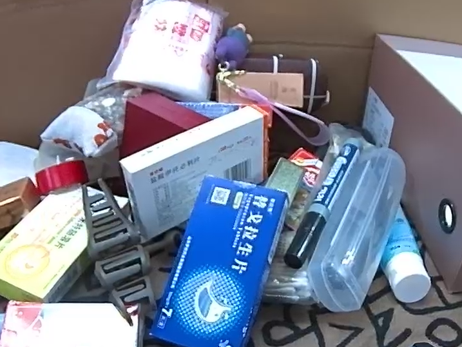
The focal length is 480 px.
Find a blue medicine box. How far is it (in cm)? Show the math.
Location: (220, 269)
Opposite edges: (178, 253), (266, 280)
Span in pixels = √((266 − 178)² + (280 − 253)²) = 92 px
True span ≈ 5.8 cm
Depth = focal length × true span ÷ span in pixels = 480 × 5.8 ÷ 92 = 30.3 cm
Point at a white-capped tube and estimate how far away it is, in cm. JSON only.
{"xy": [403, 257], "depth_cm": 33.9}
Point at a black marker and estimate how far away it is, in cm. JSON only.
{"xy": [322, 210], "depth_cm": 34.0}
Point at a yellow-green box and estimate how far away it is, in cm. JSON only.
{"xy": [35, 252], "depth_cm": 32.8}
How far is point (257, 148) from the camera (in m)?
0.373
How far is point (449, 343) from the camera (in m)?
0.303
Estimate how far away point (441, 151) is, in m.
0.348
